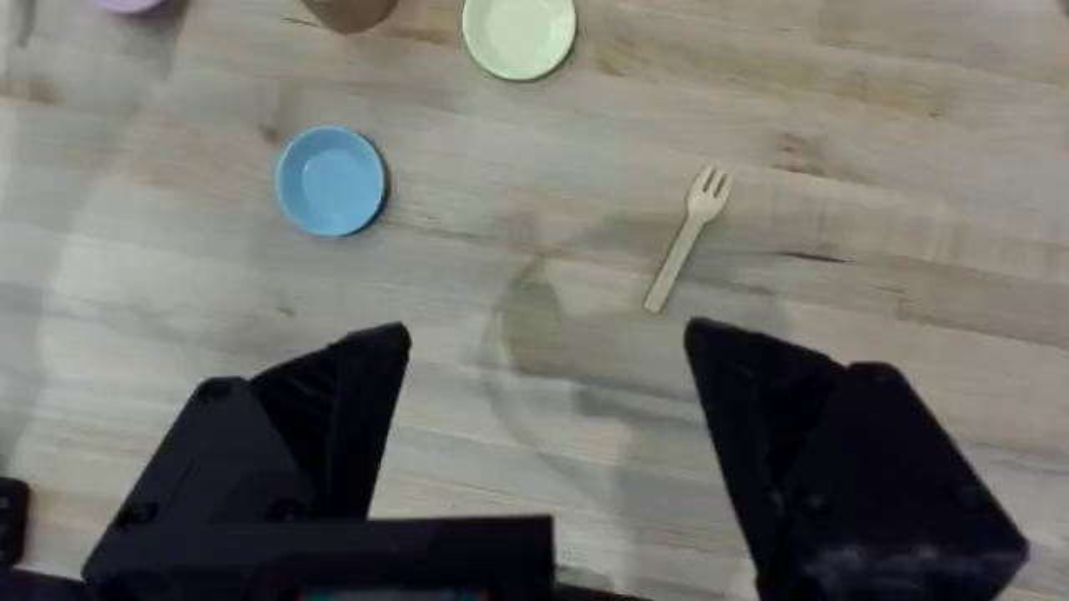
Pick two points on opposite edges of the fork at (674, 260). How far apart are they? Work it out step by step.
True size: about 11.4 cm
Endpoints: (649, 311), (720, 169)
Size in pixels = sqrt((720 - 649)^2 + (311 - 169)^2) = 159 px
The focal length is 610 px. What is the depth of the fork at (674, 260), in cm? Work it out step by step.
Distance from the camera = focal length * true size / size in pixels = 610 * 11.4 / 159 = 43.7 cm
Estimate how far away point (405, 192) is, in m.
0.45
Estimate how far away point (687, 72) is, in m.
0.44
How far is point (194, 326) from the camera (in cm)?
45.9
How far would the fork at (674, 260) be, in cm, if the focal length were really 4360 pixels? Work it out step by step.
Distance from the camera = focal length * true size / size in pixels = 4360 * 11.4 / 159 = 312.6 cm
